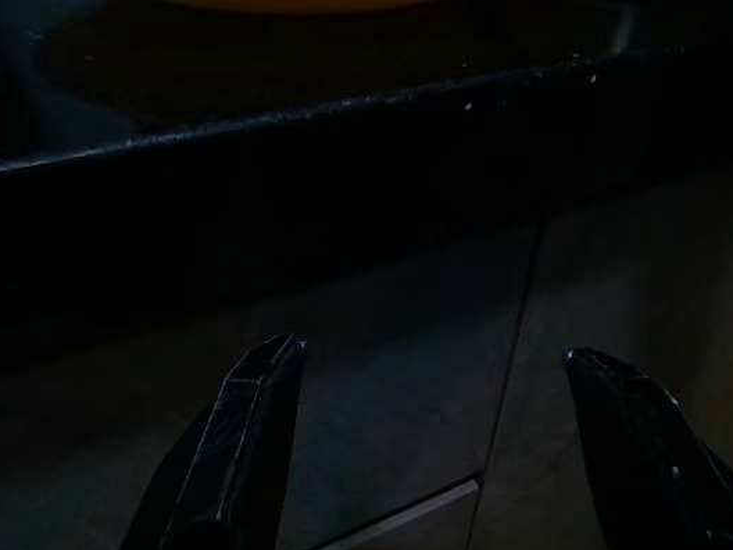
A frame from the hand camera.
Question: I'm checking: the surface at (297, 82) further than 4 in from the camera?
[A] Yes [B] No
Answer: [A] Yes

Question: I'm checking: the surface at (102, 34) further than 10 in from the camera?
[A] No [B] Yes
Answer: [A] No

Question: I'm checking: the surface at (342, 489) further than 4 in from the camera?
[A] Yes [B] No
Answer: [A] Yes

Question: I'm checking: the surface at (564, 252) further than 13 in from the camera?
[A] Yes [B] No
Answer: [B] No

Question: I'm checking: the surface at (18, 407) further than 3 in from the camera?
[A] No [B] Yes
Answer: [B] Yes

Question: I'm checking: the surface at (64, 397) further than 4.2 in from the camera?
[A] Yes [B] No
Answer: [A] Yes

